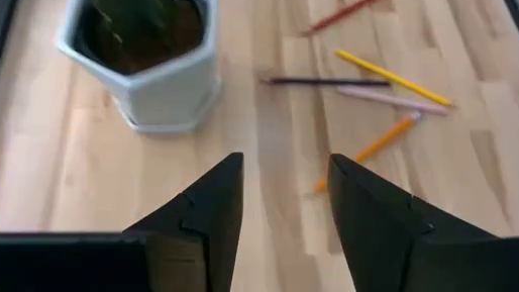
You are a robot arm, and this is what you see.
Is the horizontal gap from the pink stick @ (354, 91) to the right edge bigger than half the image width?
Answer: no
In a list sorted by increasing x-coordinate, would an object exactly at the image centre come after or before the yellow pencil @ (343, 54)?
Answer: before
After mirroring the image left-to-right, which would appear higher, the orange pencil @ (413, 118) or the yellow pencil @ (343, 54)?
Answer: the yellow pencil
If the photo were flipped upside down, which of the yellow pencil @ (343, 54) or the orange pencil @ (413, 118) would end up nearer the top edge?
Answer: the orange pencil
